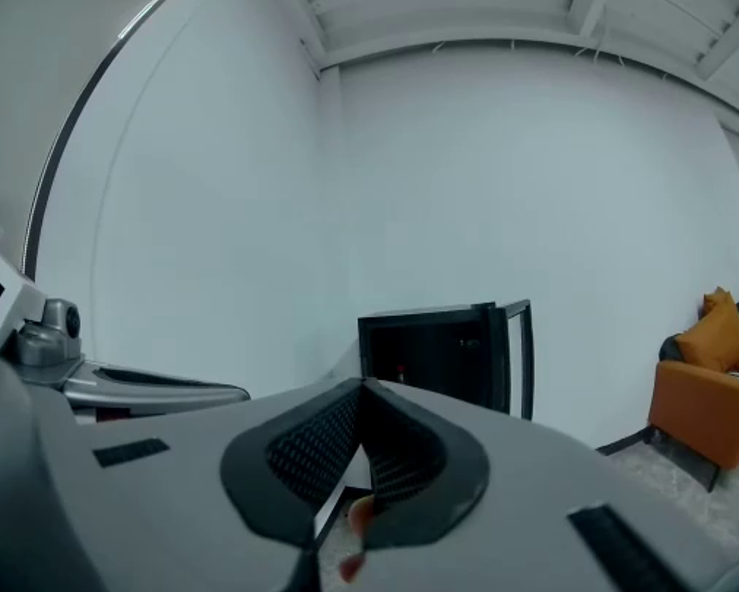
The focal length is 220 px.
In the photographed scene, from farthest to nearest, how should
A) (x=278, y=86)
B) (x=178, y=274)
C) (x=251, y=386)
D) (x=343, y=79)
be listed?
(x=343, y=79)
(x=278, y=86)
(x=251, y=386)
(x=178, y=274)

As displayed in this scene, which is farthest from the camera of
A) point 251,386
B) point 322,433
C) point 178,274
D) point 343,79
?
point 343,79

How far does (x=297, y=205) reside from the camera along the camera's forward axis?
886 mm

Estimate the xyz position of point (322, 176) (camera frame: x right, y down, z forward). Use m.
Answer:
(-0.259, -0.649, 1.078)

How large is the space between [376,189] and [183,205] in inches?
33.75

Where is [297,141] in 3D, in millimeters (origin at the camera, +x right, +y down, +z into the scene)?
(-349, -740, 880)

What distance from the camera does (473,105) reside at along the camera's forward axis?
0.909m

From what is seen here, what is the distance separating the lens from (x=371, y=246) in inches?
40.81

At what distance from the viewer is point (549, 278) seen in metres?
0.847

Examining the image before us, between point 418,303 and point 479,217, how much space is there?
19.43 inches

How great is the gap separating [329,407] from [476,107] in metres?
1.493

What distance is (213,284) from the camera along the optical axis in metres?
0.504

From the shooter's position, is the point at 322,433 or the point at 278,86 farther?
the point at 278,86

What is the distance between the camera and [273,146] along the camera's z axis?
0.726 metres

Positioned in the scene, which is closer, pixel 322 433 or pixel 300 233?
pixel 322 433

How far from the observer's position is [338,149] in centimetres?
106.1

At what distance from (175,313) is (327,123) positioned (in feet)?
4.199

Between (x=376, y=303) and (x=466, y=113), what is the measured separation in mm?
1150

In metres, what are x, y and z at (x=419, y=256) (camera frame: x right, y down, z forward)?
(0.232, -0.178, 0.986)

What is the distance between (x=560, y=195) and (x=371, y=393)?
129.4 centimetres

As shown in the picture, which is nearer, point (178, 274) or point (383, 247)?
point (178, 274)

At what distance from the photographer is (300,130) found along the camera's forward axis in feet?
2.967

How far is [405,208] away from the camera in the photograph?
100.2 cm
